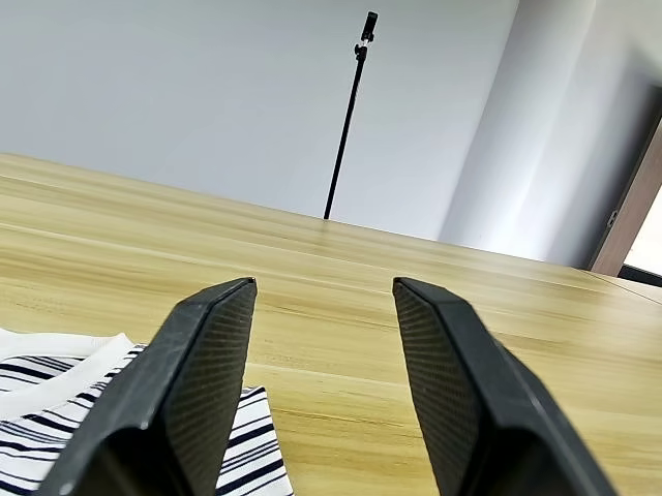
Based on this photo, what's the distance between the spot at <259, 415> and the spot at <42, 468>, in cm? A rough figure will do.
I'd say 10 cm.

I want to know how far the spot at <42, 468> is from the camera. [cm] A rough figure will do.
Estimated at 14 cm.

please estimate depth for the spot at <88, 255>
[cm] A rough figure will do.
I'd estimate 36 cm.

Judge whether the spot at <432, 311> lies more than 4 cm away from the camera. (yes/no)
Yes.

